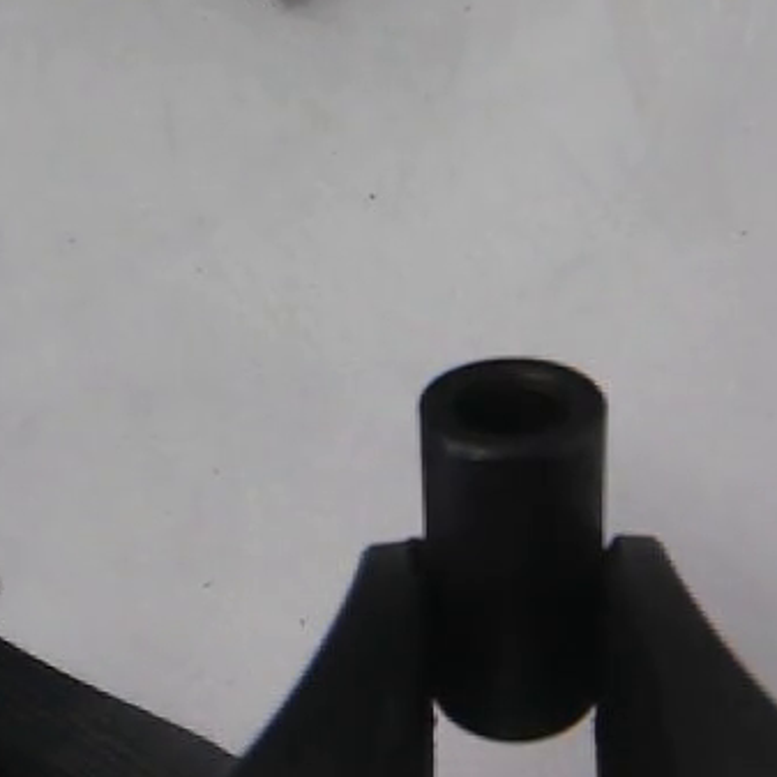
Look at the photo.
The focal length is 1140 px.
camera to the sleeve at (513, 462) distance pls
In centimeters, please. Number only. 9.9
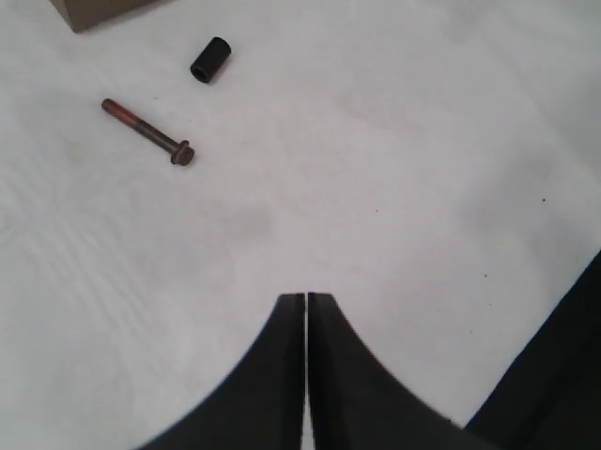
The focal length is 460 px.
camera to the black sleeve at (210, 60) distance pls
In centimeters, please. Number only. 37.0
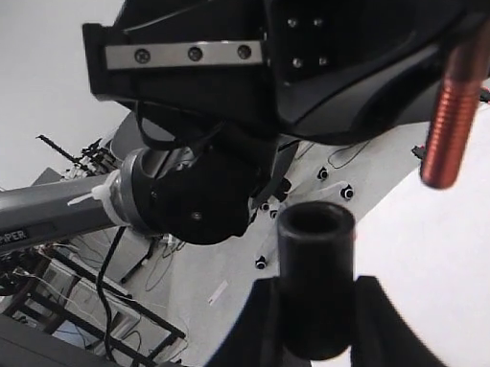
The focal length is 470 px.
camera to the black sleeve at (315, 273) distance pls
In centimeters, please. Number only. 10.0
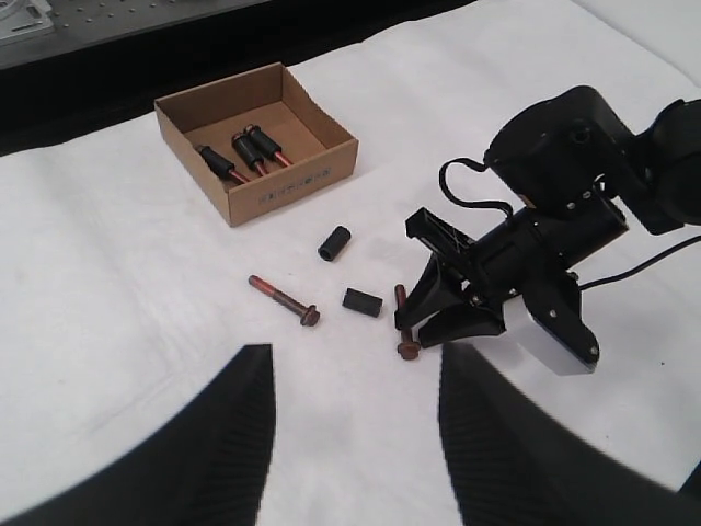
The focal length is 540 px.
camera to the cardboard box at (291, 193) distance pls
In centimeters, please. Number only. 55.2
